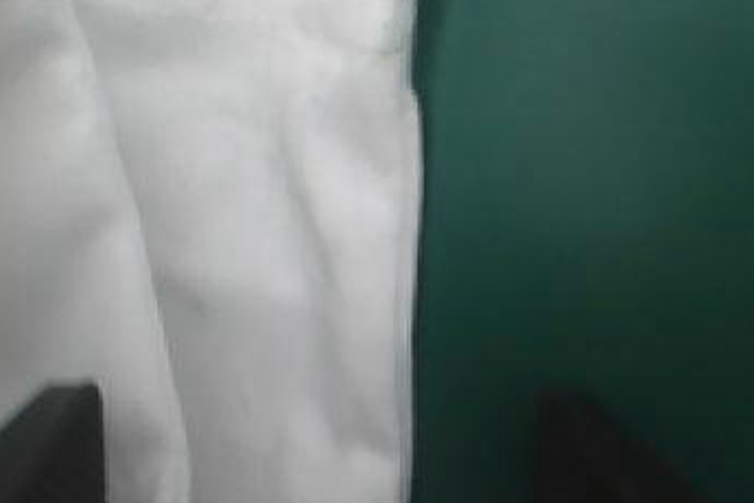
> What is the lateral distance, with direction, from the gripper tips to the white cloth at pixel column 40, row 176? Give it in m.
left: 0.032 metres
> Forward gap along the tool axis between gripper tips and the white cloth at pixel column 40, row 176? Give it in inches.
0.6 inches
